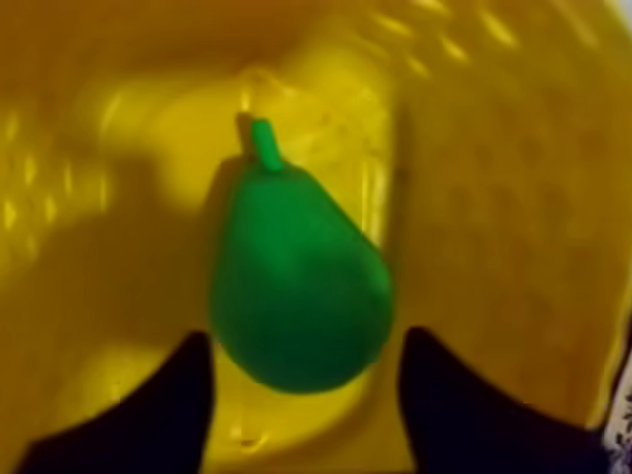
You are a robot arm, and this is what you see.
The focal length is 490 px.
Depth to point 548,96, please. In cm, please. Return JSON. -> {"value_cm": 12.1}
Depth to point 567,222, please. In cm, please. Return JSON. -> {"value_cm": 12.1}
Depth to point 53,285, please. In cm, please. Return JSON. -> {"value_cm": 17.3}
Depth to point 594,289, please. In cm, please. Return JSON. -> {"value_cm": 11.0}
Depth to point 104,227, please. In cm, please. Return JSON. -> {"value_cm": 19.2}
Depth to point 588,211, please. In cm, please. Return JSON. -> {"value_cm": 11.2}
